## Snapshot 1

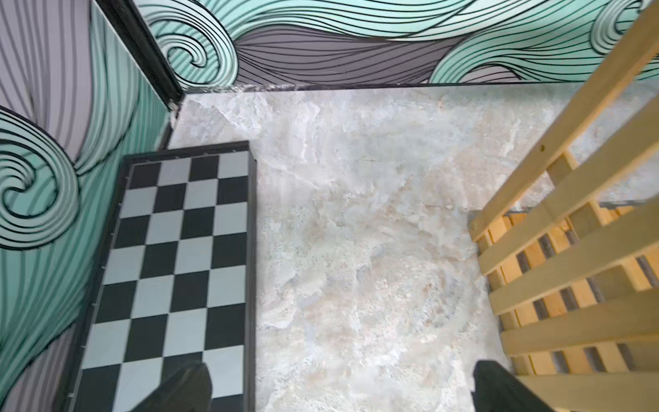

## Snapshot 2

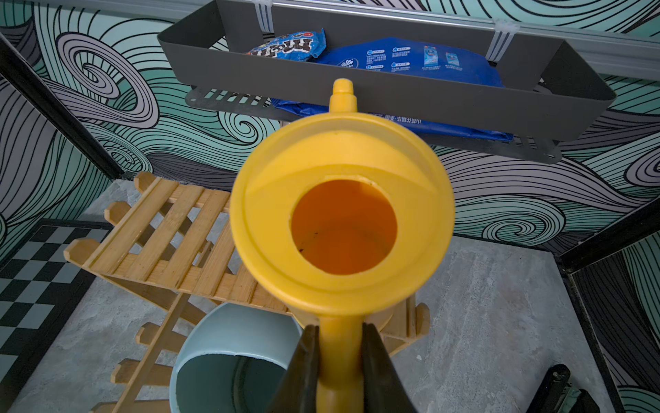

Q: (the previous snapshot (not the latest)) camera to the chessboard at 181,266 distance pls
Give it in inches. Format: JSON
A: {"result_in": 11.2}
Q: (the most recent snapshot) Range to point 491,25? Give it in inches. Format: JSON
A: {"result_in": 10.3}
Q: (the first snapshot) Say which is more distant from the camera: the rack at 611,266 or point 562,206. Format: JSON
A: {"result": "point 562,206"}
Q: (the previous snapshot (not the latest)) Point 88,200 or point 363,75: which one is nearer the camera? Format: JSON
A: {"result": "point 88,200"}
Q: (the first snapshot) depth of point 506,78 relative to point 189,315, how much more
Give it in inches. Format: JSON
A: {"result_in": 8.3}
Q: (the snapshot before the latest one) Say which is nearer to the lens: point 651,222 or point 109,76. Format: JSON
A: {"result": "point 651,222"}
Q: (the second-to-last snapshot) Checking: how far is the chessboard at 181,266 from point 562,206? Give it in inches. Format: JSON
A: {"result_in": 13.1}
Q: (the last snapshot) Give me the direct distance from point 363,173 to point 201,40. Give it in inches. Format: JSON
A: {"result_in": 11.5}
